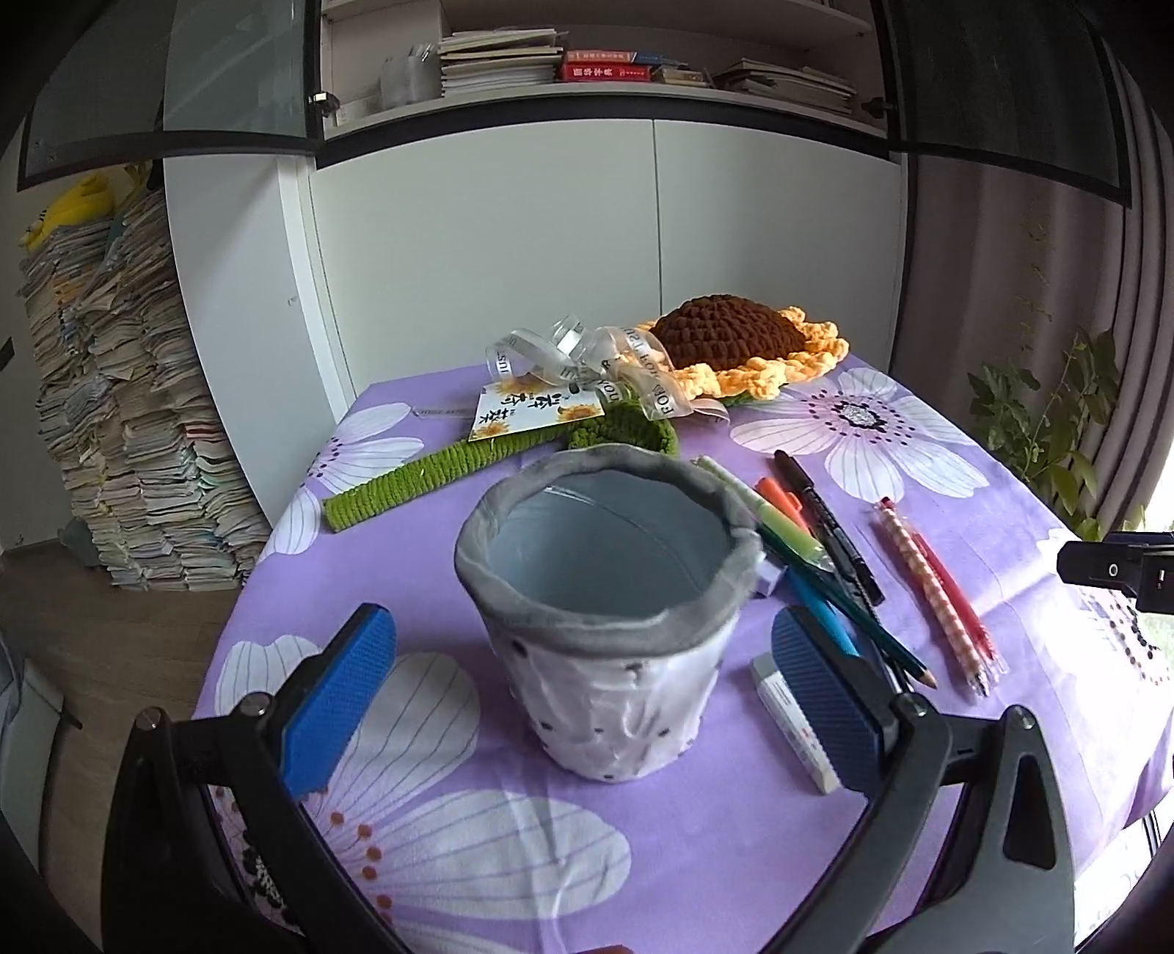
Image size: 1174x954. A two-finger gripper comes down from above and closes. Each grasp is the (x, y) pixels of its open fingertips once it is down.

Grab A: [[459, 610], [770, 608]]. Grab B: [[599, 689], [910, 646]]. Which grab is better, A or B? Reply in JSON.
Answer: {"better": "A", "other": "finger_hits_object"}

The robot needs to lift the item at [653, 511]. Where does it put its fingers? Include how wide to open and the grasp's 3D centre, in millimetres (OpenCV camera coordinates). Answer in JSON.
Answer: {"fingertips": [[458, 605], [769, 591]], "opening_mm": 90, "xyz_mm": [7, 34, 122]}

